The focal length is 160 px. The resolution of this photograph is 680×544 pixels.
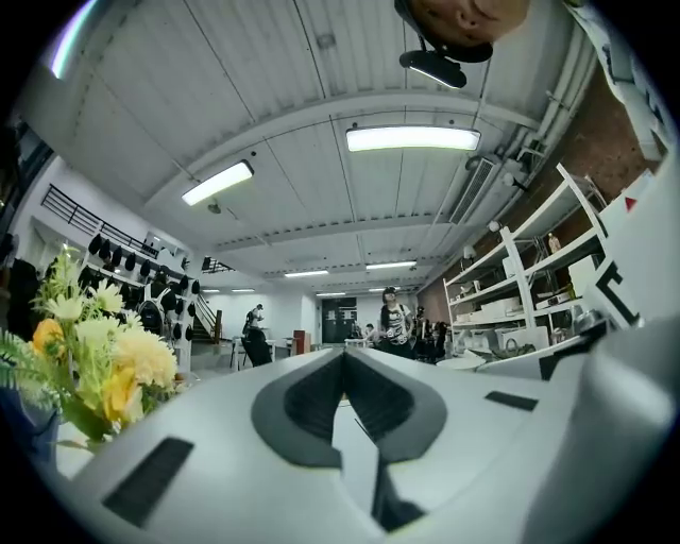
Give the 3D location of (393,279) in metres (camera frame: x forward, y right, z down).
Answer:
(4.465, 1.516, 0.251)

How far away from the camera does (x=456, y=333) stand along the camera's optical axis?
8.370 ft

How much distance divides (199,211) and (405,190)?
337.5 cm

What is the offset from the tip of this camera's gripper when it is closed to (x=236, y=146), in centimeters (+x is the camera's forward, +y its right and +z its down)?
(106.0, -103.2, -128.5)

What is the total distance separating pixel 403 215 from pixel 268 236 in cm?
259.1

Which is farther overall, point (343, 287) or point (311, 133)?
point (343, 287)

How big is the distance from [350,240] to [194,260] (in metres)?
3.394

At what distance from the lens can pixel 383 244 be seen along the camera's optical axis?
11.494 ft

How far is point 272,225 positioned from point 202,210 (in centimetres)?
128.4

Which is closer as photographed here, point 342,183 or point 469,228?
point 342,183

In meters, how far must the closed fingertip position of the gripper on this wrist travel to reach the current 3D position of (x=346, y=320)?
4.735

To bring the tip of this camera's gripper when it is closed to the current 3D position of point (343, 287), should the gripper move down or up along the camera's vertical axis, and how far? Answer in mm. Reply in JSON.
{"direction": "down", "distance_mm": 411}

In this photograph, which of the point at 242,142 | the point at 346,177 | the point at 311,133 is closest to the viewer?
the point at 242,142

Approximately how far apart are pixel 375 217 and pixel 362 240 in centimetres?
73.2

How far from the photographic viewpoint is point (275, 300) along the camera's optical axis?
4310mm

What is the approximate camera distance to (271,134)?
1.241 metres

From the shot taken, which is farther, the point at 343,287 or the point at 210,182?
the point at 343,287

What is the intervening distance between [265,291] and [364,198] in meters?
3.673

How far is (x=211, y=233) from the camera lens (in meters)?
2.773

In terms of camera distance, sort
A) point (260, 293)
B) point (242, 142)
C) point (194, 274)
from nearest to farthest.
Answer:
point (242, 142), point (194, 274), point (260, 293)

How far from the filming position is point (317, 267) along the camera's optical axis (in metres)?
4.496

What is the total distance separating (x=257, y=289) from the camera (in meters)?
4.306

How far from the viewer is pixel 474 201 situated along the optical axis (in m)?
1.728

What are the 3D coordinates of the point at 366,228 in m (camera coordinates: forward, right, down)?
(2.668, 0.431, -0.723)

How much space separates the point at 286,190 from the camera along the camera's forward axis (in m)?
2.049

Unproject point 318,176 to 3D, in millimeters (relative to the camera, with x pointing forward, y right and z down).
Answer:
(1872, -288, -1210)

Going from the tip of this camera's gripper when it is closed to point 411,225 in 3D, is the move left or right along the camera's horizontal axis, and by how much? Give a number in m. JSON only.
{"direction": "right", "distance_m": 1.190}
